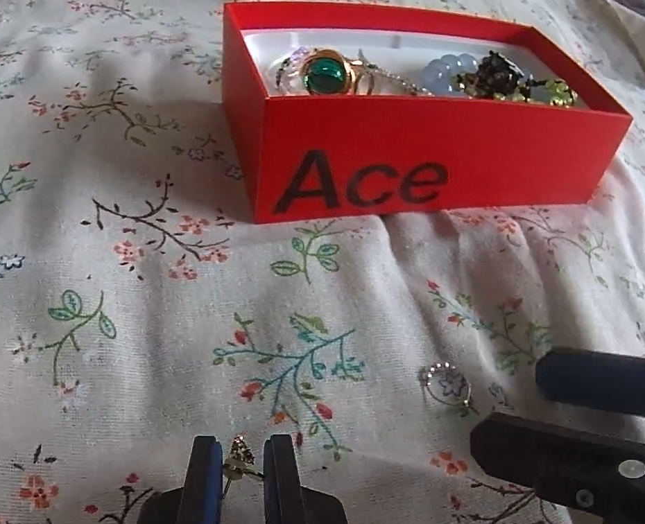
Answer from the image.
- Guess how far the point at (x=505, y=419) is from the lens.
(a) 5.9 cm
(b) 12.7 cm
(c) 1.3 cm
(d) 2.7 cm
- (b)
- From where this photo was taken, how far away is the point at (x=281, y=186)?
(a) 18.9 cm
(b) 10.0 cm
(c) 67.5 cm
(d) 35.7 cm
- (a)
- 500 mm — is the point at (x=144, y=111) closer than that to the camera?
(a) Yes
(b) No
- (a)
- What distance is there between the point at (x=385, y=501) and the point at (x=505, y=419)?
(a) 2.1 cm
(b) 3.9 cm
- (b)
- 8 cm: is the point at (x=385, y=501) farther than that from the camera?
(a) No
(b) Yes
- (b)
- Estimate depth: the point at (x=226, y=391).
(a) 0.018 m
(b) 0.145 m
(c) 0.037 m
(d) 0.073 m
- (b)
